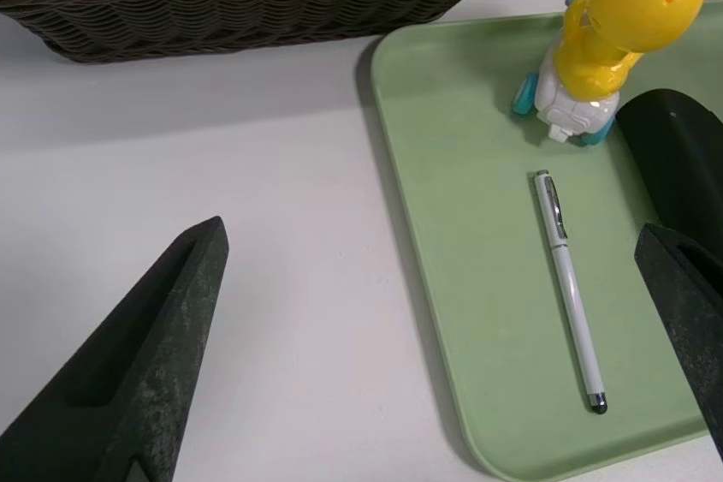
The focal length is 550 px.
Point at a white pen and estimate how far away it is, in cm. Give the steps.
Pixel: (546, 188)
Endpoints: (541, 170), (599, 413)
Size in the image = sqrt((599 - 541)^2 + (413 - 170)^2) = 250 px
Real size ≈ 13.8 cm
Depth = focal length * real size / size in the image = 550 * 13.8 / 250 = 30.4 cm
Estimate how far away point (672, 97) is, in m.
0.316
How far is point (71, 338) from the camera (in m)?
0.264
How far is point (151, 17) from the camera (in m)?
0.260
